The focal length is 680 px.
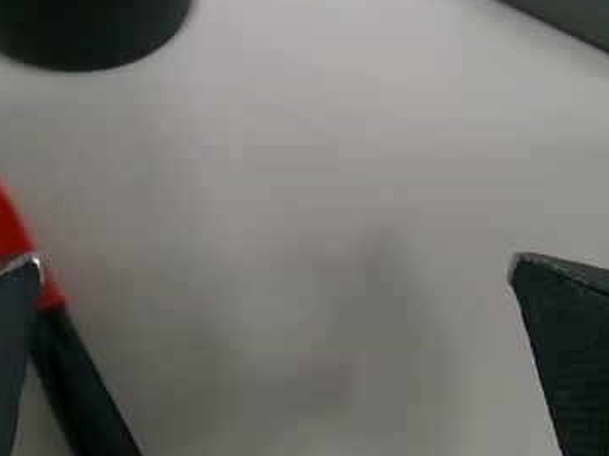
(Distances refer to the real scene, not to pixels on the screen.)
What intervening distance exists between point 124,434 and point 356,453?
40 millimetres

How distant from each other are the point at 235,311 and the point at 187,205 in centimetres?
2.5

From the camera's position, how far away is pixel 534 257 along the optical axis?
10.4 centimetres

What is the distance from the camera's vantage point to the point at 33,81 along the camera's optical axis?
0.481 feet

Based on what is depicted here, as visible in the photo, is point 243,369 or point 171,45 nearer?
point 243,369

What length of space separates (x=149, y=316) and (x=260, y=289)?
0.072 ft

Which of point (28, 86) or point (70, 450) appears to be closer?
point (70, 450)

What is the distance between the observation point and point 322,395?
0.403 feet

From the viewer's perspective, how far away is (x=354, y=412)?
0.122 metres

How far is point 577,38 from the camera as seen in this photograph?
194 mm

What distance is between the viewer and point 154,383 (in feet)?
0.384

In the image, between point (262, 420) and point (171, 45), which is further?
point (171, 45)

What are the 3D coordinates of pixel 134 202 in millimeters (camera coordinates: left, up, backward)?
(35, 5, -135)

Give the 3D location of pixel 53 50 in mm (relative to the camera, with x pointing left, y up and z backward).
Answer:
(56, 40, -145)

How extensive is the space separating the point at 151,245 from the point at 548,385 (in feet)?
0.241

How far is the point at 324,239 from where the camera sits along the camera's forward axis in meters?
0.139

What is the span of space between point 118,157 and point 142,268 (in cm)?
2.8

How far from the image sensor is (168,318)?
124mm

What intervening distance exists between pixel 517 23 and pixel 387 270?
0.307ft

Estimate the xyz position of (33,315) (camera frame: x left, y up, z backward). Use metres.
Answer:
(0.039, -0.013, -0.095)

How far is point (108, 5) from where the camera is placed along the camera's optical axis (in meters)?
0.137
